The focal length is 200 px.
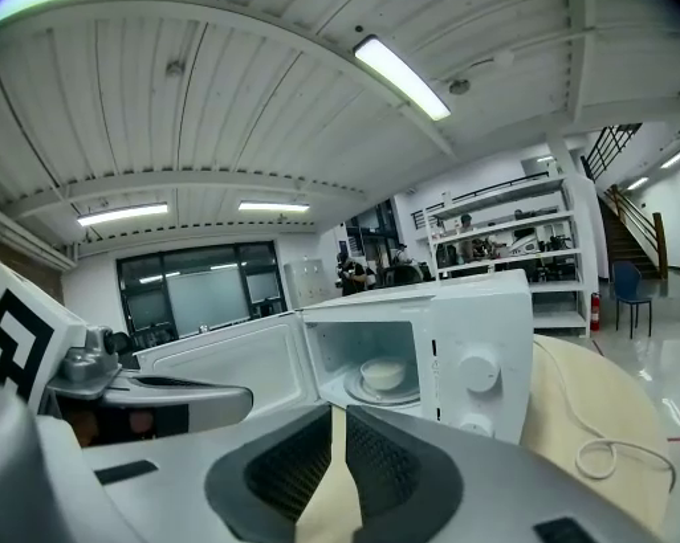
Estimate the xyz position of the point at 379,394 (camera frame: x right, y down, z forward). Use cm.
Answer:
(8.7, 26.2, 37.9)

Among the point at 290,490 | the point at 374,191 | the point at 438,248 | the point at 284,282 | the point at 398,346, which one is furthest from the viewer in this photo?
the point at 284,282

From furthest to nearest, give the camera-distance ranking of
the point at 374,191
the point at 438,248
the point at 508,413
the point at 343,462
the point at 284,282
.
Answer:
the point at 284,282 > the point at 374,191 > the point at 438,248 > the point at 343,462 > the point at 508,413

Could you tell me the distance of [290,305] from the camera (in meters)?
4.784

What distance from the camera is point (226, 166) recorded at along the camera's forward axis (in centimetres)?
235.5

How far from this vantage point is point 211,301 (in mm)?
3777

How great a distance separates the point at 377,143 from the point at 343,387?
3117 mm

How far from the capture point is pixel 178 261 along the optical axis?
137.53 inches

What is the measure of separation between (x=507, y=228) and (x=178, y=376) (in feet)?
10.650

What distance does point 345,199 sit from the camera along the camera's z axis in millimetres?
3983

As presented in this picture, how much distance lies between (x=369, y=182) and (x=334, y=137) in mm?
1543

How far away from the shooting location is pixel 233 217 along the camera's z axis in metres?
3.881

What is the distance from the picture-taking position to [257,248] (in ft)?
15.403

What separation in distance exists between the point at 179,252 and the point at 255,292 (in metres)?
1.848

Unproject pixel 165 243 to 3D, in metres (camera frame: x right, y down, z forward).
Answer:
(-3.383, -0.678, 3.242)

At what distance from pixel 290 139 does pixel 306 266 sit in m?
2.778

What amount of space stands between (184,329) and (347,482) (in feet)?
14.635

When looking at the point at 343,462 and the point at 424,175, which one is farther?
the point at 424,175

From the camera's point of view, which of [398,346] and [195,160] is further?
[195,160]

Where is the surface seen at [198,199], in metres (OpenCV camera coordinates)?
(-2.229, -1.218, 2.812)

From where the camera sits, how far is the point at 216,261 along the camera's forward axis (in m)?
4.012

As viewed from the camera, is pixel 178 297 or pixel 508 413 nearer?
pixel 508 413

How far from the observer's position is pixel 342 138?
2460mm
